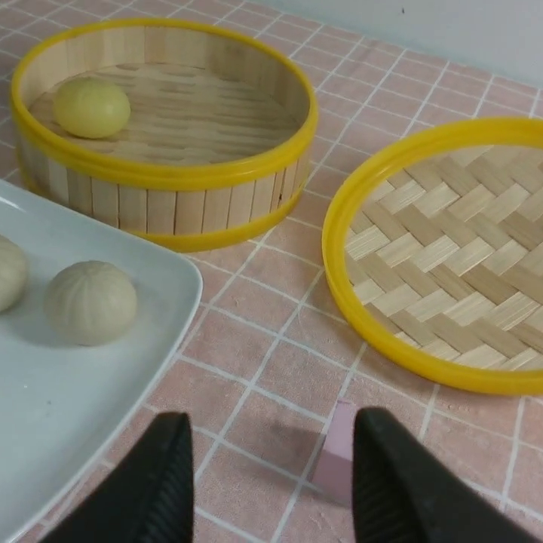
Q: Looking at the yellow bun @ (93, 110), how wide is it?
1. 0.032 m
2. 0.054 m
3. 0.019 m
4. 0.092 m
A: 2
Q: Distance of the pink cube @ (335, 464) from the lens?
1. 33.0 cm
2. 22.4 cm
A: 1
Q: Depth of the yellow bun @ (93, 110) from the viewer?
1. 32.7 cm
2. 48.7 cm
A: 2
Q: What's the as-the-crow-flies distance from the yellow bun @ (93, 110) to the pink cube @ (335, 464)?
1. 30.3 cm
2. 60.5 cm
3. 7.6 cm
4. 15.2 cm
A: 1
